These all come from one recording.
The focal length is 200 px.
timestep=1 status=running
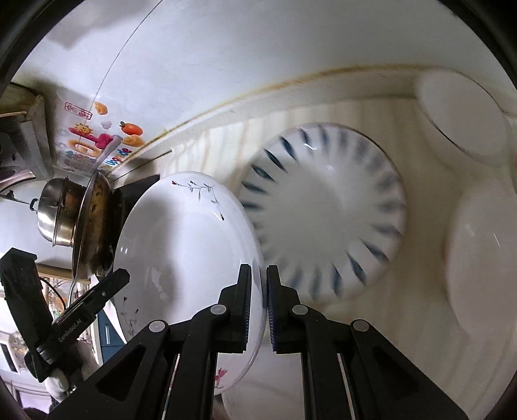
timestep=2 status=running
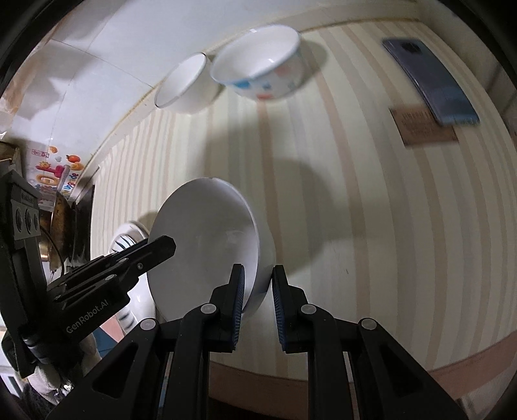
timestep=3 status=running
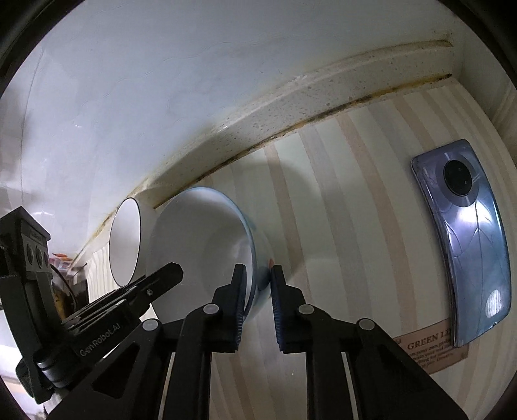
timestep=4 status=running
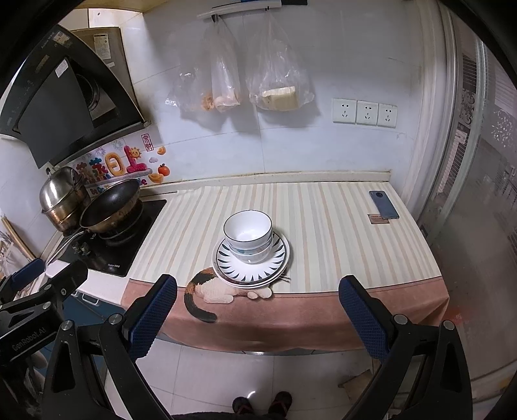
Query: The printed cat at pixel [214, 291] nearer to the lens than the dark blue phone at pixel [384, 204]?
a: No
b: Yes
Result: b: Yes
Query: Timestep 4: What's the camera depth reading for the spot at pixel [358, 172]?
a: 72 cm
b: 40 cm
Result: a: 72 cm
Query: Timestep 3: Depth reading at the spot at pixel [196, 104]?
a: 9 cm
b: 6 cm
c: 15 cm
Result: c: 15 cm
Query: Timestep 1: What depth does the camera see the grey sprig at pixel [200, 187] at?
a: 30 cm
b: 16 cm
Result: b: 16 cm
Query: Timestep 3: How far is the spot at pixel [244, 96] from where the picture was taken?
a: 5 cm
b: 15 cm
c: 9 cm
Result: b: 15 cm
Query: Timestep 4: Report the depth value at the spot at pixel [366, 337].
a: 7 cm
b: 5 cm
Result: a: 7 cm
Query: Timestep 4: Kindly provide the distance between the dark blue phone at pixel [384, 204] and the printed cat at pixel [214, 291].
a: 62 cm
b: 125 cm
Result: a: 62 cm
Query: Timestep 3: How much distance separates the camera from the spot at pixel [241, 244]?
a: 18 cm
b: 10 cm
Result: a: 18 cm
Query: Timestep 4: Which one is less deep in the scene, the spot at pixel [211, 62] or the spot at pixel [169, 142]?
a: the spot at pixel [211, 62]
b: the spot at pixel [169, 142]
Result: a: the spot at pixel [211, 62]
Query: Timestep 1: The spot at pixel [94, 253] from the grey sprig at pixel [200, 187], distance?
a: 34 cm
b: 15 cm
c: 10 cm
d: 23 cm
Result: a: 34 cm
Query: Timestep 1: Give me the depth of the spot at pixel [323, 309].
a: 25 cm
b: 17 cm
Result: b: 17 cm
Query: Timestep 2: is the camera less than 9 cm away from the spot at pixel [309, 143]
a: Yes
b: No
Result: b: No
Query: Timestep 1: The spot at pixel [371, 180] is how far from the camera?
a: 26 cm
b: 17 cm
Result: b: 17 cm
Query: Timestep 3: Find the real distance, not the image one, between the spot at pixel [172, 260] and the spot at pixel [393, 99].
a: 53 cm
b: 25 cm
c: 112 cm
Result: b: 25 cm
